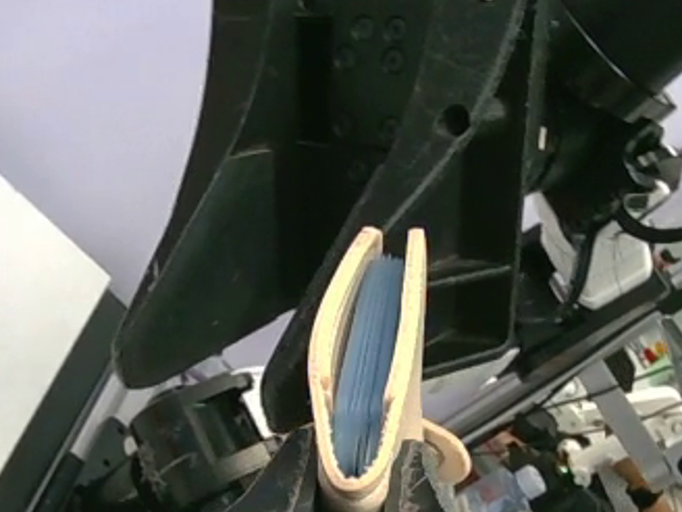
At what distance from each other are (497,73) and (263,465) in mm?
343

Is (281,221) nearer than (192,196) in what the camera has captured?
No

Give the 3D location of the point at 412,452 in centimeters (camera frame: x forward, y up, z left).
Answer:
(12.9, -3.2, -1.2)

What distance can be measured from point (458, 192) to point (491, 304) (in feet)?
0.101

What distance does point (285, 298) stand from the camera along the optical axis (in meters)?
0.239

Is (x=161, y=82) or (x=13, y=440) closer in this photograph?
(x=13, y=440)

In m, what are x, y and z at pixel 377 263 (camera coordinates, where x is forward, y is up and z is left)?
(0.161, -0.002, -0.007)

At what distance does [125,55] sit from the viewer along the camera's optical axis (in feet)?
2.414

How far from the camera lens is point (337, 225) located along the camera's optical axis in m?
0.241

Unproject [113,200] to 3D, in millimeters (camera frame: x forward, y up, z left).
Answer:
(787, 49, 211)

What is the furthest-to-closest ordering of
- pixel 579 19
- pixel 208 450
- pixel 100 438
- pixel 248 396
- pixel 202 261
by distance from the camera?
pixel 100 438 → pixel 248 396 → pixel 208 450 → pixel 579 19 → pixel 202 261

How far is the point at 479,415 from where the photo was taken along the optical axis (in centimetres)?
82.8

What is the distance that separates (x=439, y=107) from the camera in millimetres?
194

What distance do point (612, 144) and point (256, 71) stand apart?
0.156 meters

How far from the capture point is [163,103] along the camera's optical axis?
0.752 metres

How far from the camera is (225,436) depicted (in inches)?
19.17

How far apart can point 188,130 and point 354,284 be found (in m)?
0.635

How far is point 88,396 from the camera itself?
25.48 inches

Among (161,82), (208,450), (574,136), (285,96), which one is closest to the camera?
(285,96)

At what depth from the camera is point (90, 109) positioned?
75.4 cm

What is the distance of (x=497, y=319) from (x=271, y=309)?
6.4cm

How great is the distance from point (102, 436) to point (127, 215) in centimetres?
25.1

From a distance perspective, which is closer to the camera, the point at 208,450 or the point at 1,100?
the point at 208,450
